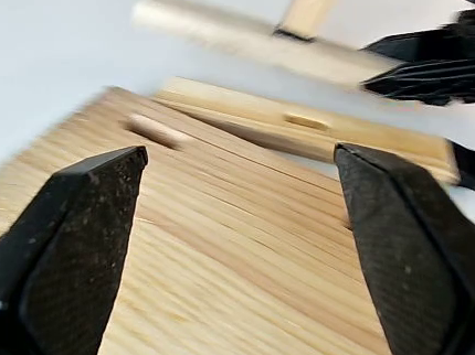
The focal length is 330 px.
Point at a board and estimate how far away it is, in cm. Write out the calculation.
Position in the image: (280, 125)
Endpoints: (156, 96), (455, 166)
Size in the image = sqrt((455 - 156)^2 + (166 - 96)^2) = 307 px
Actual size ≈ 21.0 cm
Distance from the camera = focal length * actual size / size in the image = 330 * 21.0 / 307 = 22.6 cm
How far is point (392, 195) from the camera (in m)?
0.067
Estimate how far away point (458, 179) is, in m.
0.229
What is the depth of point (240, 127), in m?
0.223
